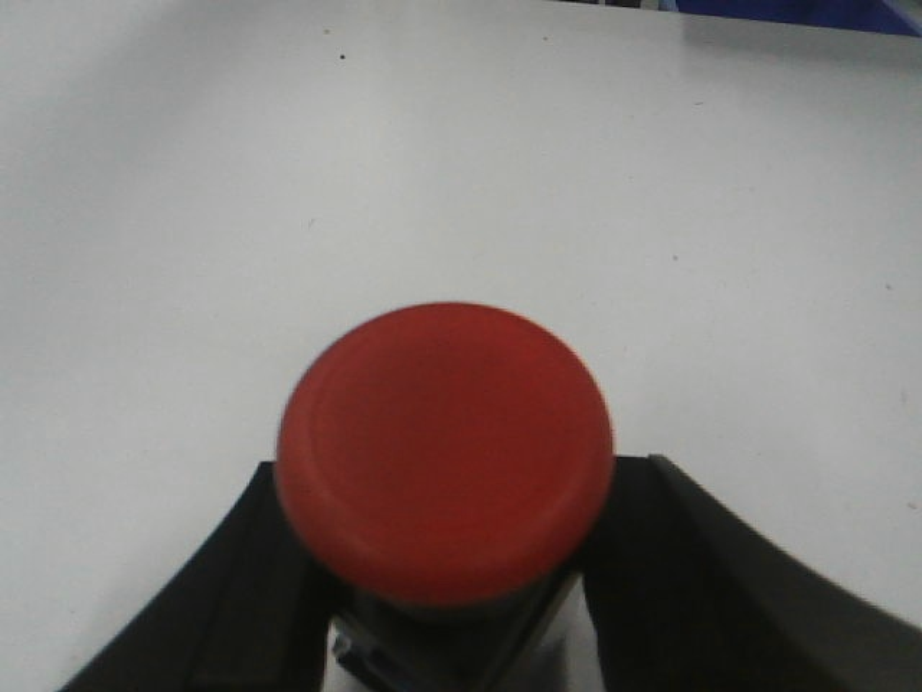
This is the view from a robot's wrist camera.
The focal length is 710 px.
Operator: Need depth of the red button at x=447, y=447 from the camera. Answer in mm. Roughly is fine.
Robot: 80
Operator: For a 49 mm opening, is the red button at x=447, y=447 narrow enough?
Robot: yes
